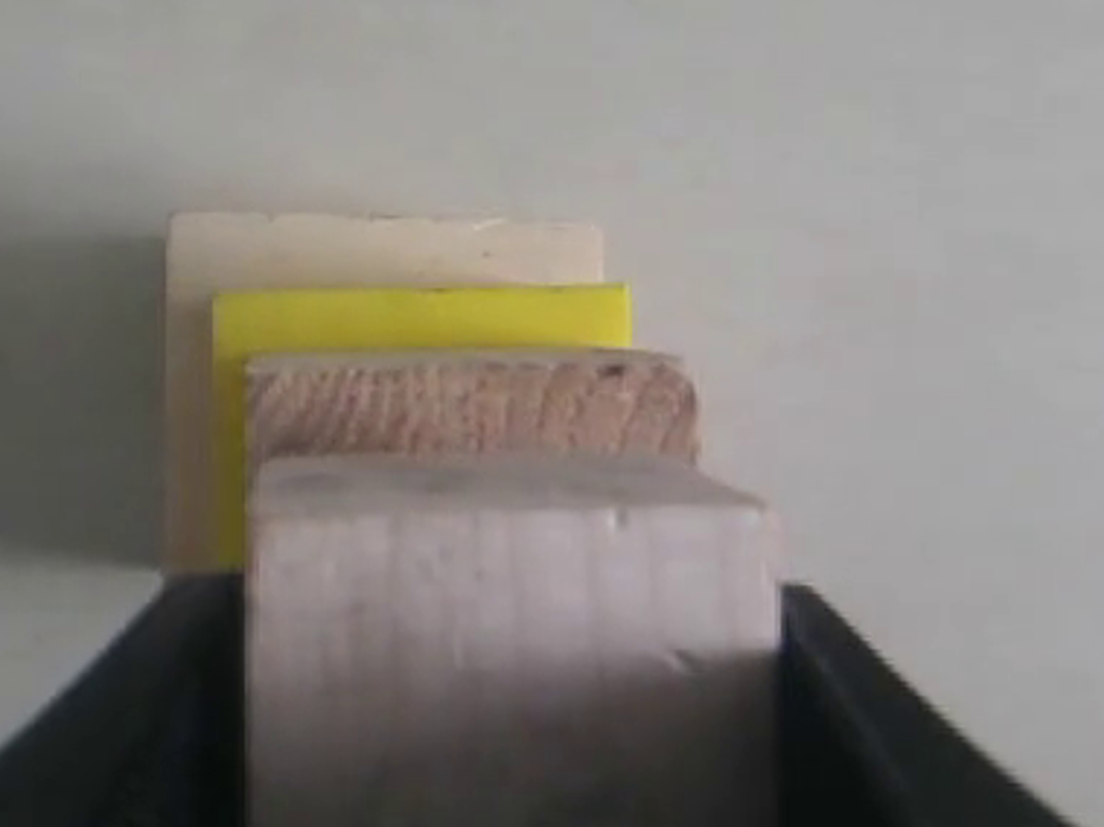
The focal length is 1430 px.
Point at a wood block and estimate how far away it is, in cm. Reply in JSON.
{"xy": [514, 653], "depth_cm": 10.2}
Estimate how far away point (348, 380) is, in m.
0.153
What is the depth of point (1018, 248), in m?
0.362
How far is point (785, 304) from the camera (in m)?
0.352
